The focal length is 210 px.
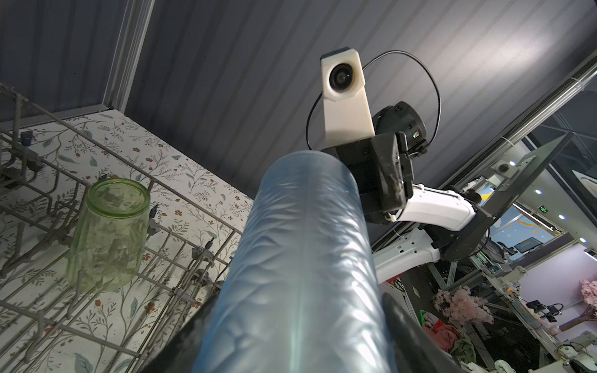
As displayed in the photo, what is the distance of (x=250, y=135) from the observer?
26.57 inches

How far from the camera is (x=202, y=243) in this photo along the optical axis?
0.491 m

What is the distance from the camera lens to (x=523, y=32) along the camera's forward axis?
53.0cm

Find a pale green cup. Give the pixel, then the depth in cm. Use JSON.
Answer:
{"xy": [109, 232], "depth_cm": 24.2}

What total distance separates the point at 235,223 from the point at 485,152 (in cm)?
79.9

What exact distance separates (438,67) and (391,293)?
30.03 inches

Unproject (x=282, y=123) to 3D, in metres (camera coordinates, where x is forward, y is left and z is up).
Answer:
(0.652, 0.051, 0.183)

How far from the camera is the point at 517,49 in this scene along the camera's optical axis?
0.545 metres

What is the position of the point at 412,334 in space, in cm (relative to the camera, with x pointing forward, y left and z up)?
(6.9, -3.8, -4.6)

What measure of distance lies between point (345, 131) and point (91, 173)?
53.9cm

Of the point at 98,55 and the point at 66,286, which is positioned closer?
the point at 66,286

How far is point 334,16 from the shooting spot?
52.9 centimetres

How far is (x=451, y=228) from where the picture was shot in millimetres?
392

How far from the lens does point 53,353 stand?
0.257m

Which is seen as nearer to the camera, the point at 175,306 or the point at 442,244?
the point at 175,306

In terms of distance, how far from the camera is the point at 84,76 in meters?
0.514

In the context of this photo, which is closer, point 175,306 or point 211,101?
point 175,306

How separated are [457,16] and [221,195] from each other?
2.527 feet
